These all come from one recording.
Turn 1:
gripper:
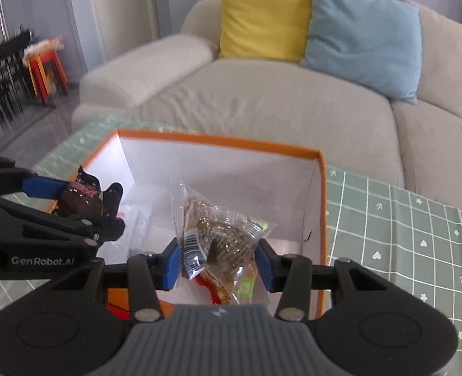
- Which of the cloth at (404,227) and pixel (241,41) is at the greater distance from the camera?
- I'd go with pixel (241,41).
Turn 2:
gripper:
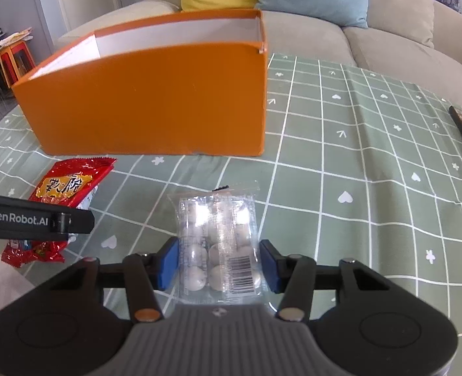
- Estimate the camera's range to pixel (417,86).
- 375 mm.
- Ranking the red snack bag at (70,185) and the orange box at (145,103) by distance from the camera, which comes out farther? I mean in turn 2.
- The orange box lies farther out.
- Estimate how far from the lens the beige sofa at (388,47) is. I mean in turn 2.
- 514 mm.
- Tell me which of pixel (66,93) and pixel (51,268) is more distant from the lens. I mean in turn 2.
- Pixel (66,93) is the farther one.
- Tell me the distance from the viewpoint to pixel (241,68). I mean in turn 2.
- It's 172 mm away.
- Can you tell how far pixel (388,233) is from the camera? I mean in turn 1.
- Somewhere near 317 mm.
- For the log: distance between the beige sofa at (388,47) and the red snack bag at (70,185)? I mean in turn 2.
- It comes to 791 mm.
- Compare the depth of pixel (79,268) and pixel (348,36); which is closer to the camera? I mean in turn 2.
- Should be pixel (79,268).
